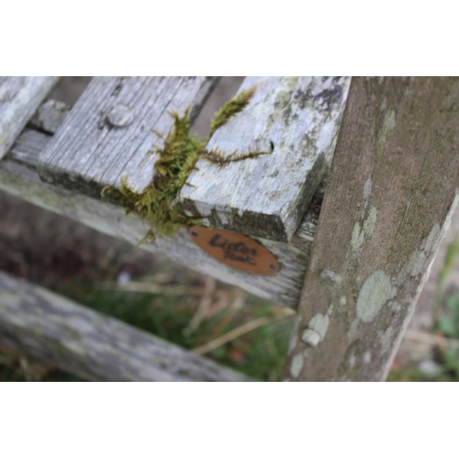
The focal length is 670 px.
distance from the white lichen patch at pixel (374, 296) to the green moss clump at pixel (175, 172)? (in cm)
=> 12.9 centimeters
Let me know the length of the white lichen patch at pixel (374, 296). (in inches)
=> 1.1 inches
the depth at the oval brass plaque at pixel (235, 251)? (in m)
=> 0.401 meters
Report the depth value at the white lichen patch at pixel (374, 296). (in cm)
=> 36.7 centimeters
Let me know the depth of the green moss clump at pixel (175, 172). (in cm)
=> 37.6 centimeters
